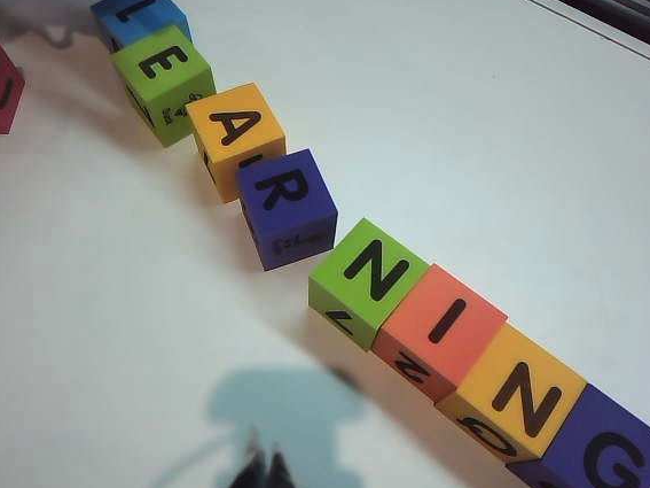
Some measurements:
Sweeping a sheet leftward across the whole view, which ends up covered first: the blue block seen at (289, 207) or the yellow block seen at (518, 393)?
the yellow block

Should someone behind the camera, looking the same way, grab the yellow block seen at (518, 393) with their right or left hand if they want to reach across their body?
left

